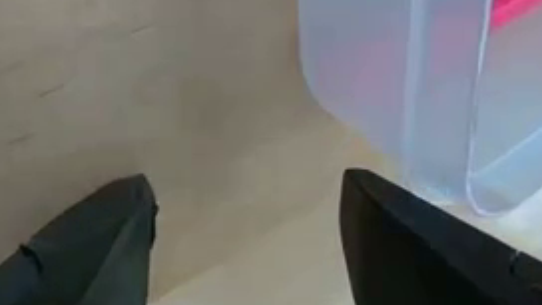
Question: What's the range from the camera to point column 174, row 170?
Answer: 107 mm

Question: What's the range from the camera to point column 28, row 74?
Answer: 80 mm

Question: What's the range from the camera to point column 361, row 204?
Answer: 98 mm

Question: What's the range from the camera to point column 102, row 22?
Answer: 84 mm

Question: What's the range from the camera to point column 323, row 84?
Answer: 121 mm

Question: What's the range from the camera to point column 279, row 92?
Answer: 118 mm

